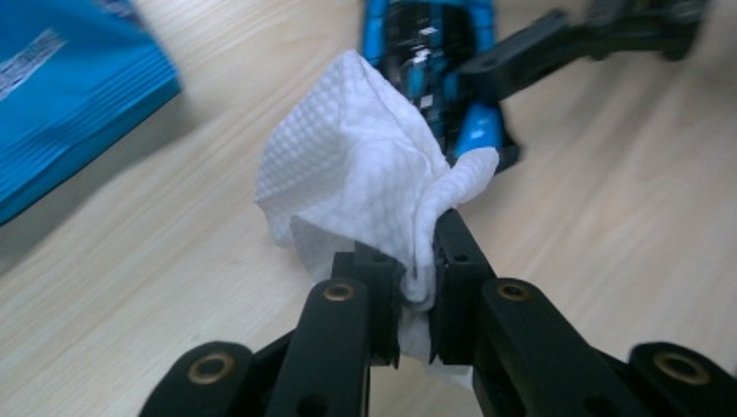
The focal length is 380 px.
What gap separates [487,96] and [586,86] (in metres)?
0.09

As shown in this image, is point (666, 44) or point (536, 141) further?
point (536, 141)

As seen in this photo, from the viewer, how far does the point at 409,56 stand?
0.522 ft

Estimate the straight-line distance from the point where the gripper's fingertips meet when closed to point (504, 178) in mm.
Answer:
86

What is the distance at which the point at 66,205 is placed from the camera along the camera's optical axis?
15.9cm

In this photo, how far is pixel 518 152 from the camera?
143 millimetres

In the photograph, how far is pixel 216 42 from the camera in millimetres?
195

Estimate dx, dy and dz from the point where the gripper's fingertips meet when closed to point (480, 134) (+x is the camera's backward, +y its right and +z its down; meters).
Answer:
(-0.040, 0.035, -0.036)

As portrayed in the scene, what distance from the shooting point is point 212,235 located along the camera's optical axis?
15.8 centimetres

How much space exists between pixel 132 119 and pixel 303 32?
0.10m

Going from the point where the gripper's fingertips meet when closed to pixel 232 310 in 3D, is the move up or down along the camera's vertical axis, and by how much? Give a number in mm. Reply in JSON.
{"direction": "down", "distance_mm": 34}

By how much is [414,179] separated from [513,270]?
0.10m

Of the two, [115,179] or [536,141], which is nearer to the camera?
[115,179]

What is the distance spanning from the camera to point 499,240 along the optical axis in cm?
16.5

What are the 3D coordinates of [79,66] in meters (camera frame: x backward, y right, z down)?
(-0.138, -0.106, -0.052)

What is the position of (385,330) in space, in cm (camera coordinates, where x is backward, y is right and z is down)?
(-7.5, 0.4, 2.5)

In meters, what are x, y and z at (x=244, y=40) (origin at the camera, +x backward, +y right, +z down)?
(-0.197, -0.065, -0.088)

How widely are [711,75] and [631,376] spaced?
0.24m

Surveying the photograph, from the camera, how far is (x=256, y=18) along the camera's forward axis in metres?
0.20

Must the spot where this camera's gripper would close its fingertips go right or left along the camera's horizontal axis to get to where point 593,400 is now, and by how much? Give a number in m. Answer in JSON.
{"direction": "right", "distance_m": 0.018}

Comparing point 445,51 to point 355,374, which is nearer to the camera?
point 355,374

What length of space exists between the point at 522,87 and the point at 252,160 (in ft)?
0.39

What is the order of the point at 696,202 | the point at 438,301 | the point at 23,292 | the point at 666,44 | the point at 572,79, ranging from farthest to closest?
the point at 572,79 → the point at 696,202 → the point at 23,292 → the point at 666,44 → the point at 438,301

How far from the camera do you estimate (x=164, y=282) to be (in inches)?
5.91

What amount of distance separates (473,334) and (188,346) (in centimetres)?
11.6

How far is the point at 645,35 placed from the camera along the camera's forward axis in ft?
0.40

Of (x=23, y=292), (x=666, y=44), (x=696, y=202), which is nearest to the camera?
(x=666, y=44)
